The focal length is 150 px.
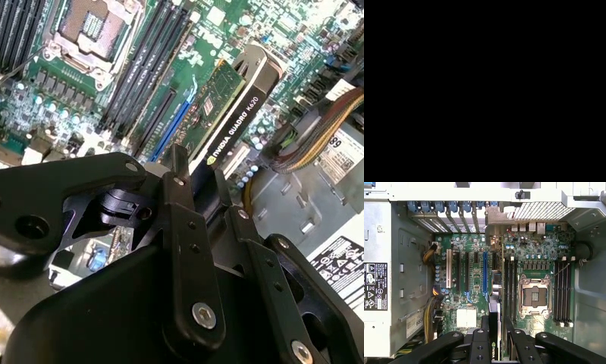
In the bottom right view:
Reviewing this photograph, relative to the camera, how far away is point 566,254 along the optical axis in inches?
13.36

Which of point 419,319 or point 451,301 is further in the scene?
point 451,301

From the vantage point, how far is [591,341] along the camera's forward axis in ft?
0.941

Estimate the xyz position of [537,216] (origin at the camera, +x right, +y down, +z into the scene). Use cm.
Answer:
(9.9, -11.1, 28.3)

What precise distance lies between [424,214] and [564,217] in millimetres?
252

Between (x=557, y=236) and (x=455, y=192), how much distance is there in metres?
0.254

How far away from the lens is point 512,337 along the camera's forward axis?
109 mm

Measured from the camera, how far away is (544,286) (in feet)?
1.117

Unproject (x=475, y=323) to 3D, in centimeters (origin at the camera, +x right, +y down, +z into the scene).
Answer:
(-2.2, 11.1, 34.2)

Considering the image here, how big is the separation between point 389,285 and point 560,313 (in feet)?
1.128

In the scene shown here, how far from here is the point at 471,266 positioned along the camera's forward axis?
13.45 inches

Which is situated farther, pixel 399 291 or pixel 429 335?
pixel 429 335

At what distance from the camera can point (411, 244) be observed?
251mm

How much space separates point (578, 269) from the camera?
13.31 inches

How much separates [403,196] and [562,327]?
15.48 inches

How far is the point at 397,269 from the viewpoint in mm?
214

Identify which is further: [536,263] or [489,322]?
[536,263]

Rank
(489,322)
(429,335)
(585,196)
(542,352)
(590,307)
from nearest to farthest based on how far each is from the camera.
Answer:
(542,352) → (489,322) → (585,196) → (429,335) → (590,307)

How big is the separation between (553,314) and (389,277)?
33.2cm

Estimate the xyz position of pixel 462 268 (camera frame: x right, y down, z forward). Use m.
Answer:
(-0.053, -0.013, 0.341)

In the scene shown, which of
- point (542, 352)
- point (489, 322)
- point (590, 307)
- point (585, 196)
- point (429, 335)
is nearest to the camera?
point (542, 352)

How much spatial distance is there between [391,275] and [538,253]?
289 mm

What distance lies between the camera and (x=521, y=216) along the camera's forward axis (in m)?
0.285
